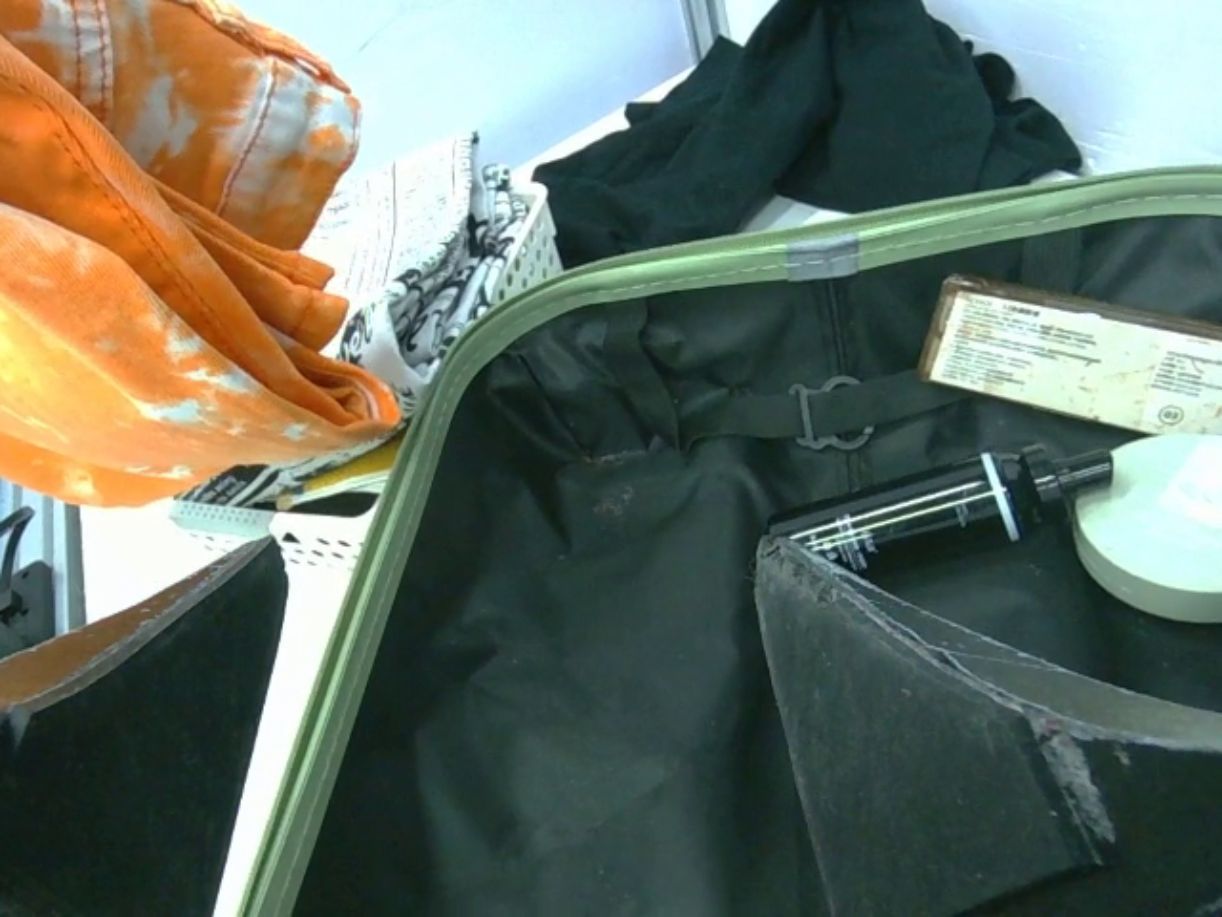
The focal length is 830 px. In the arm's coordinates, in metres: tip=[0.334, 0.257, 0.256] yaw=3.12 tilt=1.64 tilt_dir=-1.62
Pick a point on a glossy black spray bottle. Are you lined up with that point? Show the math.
Glossy black spray bottle: at (972, 505)
Spot straight below the gripper: (705, 900)
Offset right in the picture ≈ 0.136 m
Offset up in the picture ≈ 0.132 m
Picture right, in the arm's axes = (cos(yaw), sin(yaw)) = (cos(3.12), sin(3.12)) = (-1.000, 0.022)
Picture up, in the arm's axes = (-sin(yaw), cos(yaw)) = (-0.022, -1.000)
Move = offset right × picture right + offset up × picture up = 0.136 × (-1.000, 0.022) + 0.132 × (-0.022, -1.000) = (-0.139, -0.129) m
Target = tip + move = (0.334, 0.257) + (-0.139, -0.129) = (0.195, 0.128) m
Distance to move = √((-0.139)² + (-0.129)²) = 0.190 m
Lined up (within 0.02 m)? 0.190 ≥ 0.02, so no
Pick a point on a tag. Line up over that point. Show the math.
Tag: at (1140, 371)
Spot straight below the gripper: (705, 900)
Offset right in the picture ≈ 0.220 m
Offset up in the picture ≈ 0.179 m
Picture right, in the arm's axes = (cos(yaw), sin(yaw)) = (cos(3.12), sin(3.12)) = (-1.000, 0.022)
Picture up, in the arm's axes = (-sin(yaw), cos(yaw)) = (-0.022, -1.000)
Move = offset right × picture right + offset up × picture up = 0.220 × (-1.000, 0.022) + 0.179 × (-0.022, -1.000) = (-0.224, -0.174) m
Target = tip + move = (0.334, 0.257) + (-0.224, -0.174) = (0.110, 0.083) m
Distance to move = √((-0.224)² + (-0.174)²) = 0.284 m
Lined up before moving (within 0.02 m)? 0.284 ≥ 0.02, so no
